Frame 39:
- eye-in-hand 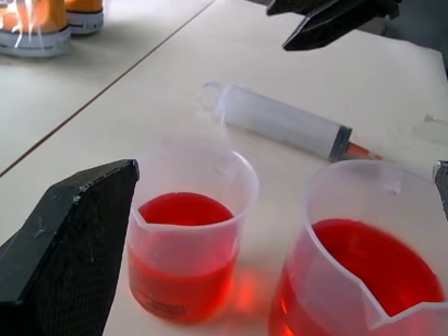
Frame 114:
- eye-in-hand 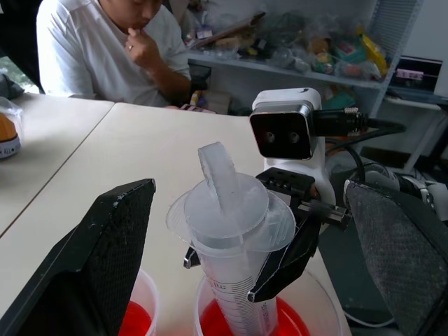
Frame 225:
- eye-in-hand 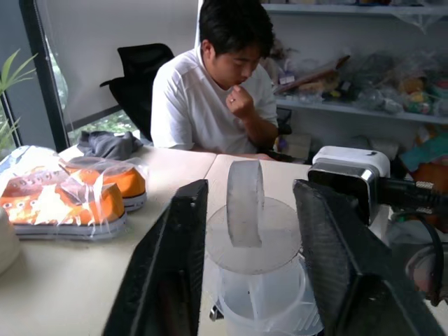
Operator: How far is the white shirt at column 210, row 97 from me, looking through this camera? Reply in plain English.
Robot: Maybe 36.0 in.
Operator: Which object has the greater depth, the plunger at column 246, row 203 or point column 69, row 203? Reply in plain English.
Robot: The farther one is point column 69, row 203.
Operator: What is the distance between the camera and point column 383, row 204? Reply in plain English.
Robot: It's 6.8 in away.
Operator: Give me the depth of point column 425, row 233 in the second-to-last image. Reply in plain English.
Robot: That's 2.5 in.
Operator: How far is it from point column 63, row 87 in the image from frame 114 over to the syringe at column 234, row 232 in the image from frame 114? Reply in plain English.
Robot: ~34.9 in
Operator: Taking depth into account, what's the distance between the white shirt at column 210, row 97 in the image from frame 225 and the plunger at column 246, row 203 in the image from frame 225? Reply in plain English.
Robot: That's roughly 33.7 in.
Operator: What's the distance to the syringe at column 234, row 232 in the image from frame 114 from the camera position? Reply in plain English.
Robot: The syringe at column 234, row 232 in the image from frame 114 sits about 4.7 in away.
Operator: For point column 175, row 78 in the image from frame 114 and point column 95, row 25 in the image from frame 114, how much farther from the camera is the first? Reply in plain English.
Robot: 7.5 in farther.
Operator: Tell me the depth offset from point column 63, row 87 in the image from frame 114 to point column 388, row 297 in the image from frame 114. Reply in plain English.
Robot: Estimated -29.4 in.
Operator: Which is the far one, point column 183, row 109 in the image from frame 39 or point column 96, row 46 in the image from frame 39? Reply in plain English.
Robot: I think point column 96, row 46 in the image from frame 39.
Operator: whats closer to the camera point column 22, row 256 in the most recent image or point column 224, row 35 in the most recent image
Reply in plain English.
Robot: It looks like point column 22, row 256 in the most recent image is nearer.
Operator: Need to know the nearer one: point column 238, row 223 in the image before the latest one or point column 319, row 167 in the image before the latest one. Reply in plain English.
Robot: Point column 238, row 223 in the image before the latest one is closest.
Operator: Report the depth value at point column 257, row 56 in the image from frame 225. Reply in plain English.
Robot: I'd say 32.0 in.
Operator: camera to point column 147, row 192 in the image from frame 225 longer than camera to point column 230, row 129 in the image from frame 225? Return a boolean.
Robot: False
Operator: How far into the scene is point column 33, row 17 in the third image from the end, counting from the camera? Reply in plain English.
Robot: The depth is 17.6 in.
